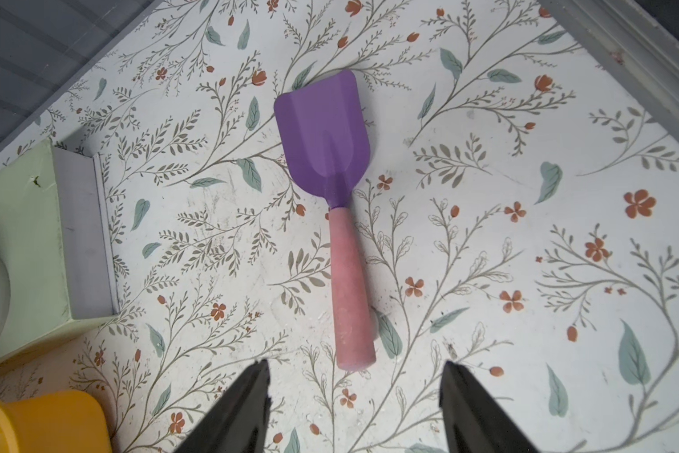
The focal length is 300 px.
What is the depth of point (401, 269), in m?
0.219
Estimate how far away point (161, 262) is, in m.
0.284
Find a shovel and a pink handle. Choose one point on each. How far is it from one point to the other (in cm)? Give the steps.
Shovel: at (319, 113), depth: about 24.1 cm
Pink handle: at (352, 318), depth: about 19.3 cm
Gap in the image plane: about 14.0 cm
Depth gap = 24.1 - 19.3 = 4.8 cm
Distance = sqrt(gap in the image plane^2 + depth gap^2) = sqrt(14.0^2 + 4.8^2) = 14.8 cm
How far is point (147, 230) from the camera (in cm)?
29.6
